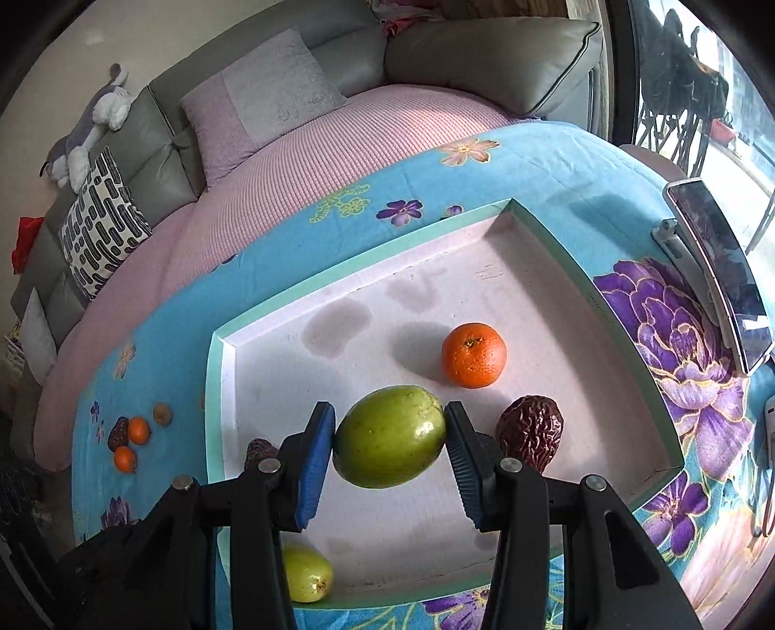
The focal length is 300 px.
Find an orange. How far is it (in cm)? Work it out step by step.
Pixel: (472, 351)
Opposite edges: (474, 322), (474, 388)
Apparent span = 388 - 322 = 66 px
Actual span ≈ 3.8 cm
Depth = focal length × actual span / apparent span = 300 × 3.8 / 66 = 17.3 cm
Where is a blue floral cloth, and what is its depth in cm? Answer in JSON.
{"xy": [598, 200], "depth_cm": 21.4}
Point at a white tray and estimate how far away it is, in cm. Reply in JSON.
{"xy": [367, 324], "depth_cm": 23.0}
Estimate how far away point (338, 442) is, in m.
0.111
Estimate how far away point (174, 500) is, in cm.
5.5
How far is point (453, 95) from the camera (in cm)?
42.0
